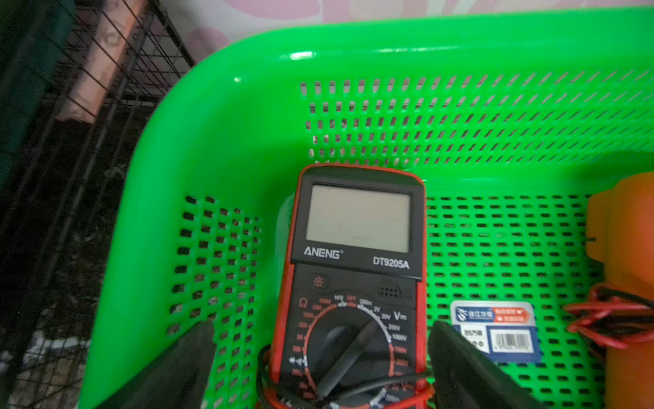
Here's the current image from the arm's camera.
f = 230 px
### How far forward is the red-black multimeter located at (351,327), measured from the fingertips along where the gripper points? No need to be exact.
2 cm

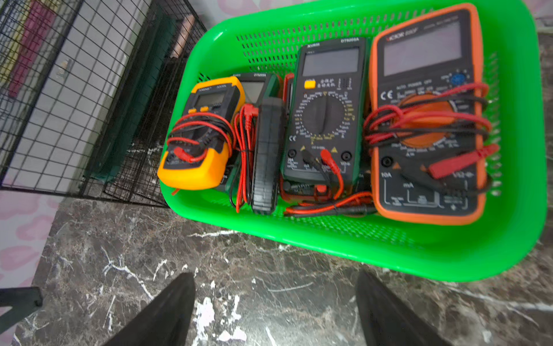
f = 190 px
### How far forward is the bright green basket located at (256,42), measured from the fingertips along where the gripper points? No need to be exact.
28 cm

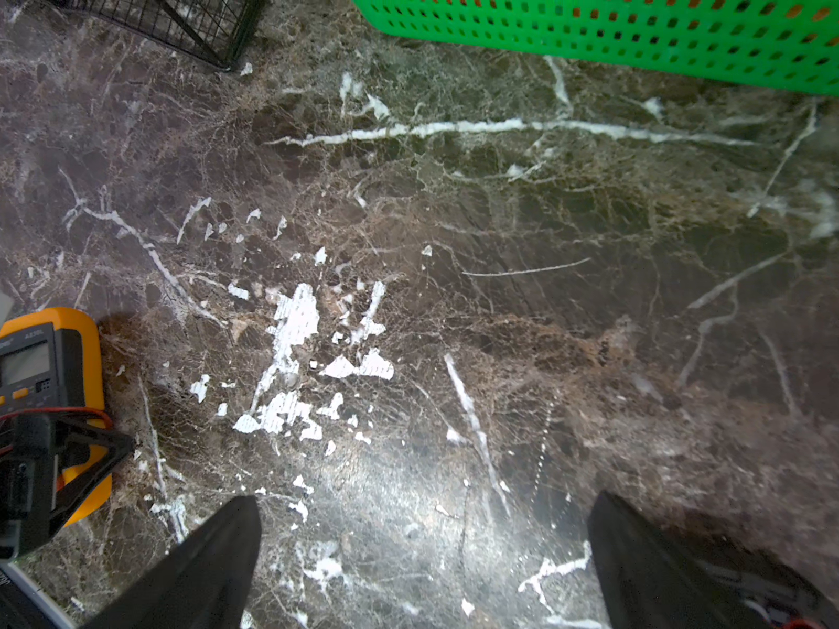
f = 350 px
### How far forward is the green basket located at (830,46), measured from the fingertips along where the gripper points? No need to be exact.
10 cm

